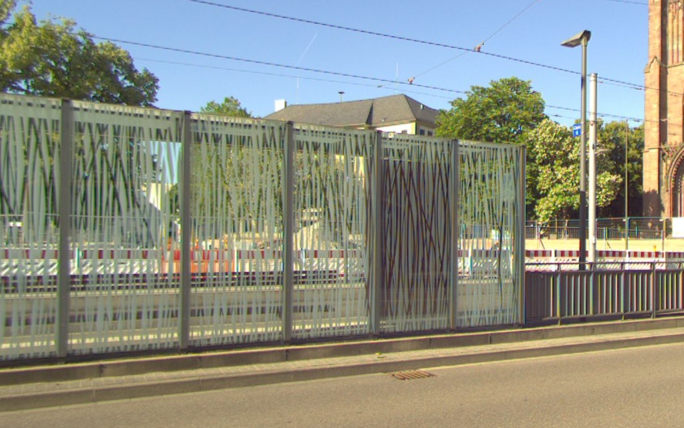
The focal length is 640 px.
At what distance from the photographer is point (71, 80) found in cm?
5712

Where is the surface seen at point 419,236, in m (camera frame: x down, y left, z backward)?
(0.30, -1.09, -8.93)

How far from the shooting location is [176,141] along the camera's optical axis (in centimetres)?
758

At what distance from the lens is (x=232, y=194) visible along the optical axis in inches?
308

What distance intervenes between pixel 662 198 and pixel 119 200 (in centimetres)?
7069

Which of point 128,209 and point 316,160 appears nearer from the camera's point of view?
point 128,209

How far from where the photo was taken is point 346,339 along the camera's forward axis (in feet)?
27.3

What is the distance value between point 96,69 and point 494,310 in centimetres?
5392

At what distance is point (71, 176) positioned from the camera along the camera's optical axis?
7243mm

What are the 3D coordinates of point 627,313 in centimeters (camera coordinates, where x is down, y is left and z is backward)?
(163, -481, -1025)

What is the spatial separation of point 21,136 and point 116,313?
6.59 ft

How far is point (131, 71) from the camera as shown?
64234 millimetres

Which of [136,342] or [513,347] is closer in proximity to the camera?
[136,342]

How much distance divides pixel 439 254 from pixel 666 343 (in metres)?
3.76

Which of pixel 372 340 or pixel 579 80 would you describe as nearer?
pixel 372 340

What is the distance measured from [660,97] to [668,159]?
727cm

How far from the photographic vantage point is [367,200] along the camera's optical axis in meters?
8.56

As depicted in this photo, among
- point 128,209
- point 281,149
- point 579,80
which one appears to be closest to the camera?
point 128,209

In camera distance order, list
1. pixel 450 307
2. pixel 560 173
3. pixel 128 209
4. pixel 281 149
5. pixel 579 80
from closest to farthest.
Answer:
pixel 128 209 < pixel 281 149 < pixel 450 307 < pixel 579 80 < pixel 560 173

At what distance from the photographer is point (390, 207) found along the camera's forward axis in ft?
28.8

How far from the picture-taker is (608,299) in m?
10.1

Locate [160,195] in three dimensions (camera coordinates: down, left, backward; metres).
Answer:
(-0.19, 1.99, -7.55)

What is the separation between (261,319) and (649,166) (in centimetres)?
6985
